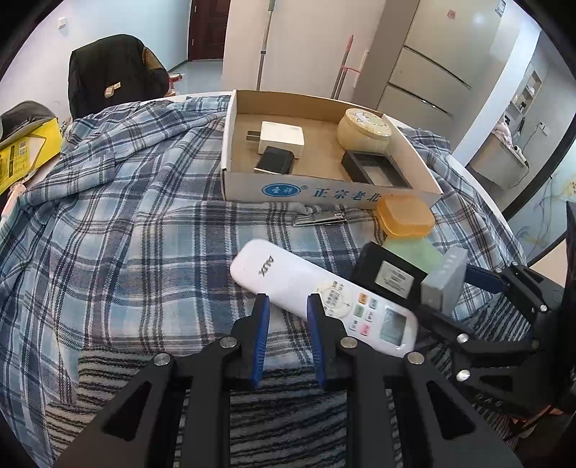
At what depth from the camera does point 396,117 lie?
1.00 meters

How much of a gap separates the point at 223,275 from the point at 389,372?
4.96 inches

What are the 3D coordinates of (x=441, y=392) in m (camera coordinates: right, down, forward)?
(0.048, 0.047, 0.044)

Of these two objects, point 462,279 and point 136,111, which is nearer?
point 462,279

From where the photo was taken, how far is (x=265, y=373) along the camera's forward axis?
113mm

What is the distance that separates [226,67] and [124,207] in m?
1.52

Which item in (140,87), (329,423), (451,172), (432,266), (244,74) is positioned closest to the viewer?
(329,423)

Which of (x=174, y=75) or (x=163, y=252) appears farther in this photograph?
(x=174, y=75)

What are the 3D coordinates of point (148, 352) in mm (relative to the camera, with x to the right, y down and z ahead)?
(-89, 70, 108)

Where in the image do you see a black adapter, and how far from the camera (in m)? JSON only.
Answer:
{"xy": [273, 160], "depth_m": 0.184}

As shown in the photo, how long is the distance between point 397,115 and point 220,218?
126.6cm

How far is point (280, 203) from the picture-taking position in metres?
0.19

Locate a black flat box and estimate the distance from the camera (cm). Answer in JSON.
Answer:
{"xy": [388, 271], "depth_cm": 15.8}

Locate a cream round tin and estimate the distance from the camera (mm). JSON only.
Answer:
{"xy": [363, 130], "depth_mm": 236}

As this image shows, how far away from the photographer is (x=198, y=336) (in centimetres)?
12.4

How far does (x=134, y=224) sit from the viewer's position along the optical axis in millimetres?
148

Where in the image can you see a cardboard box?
[234, 137]

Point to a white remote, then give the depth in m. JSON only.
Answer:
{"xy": [294, 279], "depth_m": 0.148}

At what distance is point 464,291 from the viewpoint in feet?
0.62

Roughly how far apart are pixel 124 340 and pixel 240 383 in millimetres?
104

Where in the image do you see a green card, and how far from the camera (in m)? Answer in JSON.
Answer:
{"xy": [414, 252], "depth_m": 0.191}

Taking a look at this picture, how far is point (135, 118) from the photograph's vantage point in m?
0.22

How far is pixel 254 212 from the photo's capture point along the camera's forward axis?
0.18m
